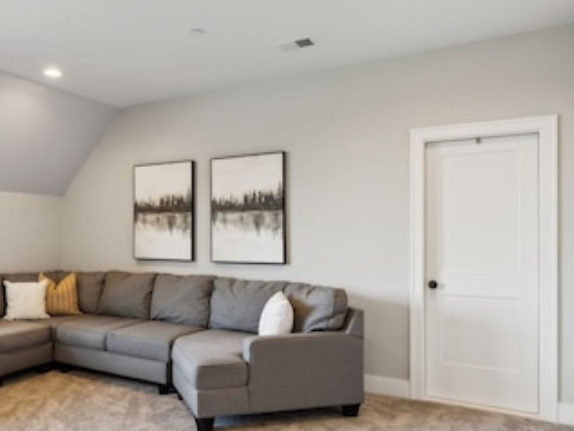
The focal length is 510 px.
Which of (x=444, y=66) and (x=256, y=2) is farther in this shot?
(x=444, y=66)

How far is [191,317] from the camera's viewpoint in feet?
14.3

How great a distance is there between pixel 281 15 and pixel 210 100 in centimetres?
168

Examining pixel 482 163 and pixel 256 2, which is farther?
pixel 482 163

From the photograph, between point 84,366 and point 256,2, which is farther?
point 84,366

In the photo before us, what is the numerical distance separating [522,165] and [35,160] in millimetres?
4231

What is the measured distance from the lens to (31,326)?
4.08 meters

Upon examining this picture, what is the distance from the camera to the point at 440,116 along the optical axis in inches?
157

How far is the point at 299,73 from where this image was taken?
14.5ft

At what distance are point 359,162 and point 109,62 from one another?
2.10m

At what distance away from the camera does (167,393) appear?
3.78 metres

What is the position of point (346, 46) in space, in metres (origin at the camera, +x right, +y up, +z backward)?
(0.38, 1.19, -3.85)

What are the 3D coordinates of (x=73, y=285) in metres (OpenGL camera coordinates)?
(-2.18, -0.71, -4.87)

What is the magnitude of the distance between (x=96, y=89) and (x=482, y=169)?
10.8 feet

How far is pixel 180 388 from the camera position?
3.51 meters

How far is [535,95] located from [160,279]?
10.6 ft

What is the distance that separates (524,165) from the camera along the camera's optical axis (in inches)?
151

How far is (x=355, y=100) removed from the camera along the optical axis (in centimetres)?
424

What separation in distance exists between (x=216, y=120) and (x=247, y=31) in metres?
1.37

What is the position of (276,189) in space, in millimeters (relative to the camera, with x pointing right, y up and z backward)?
(-128, 213, -4409)

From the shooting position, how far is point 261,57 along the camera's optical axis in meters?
3.97
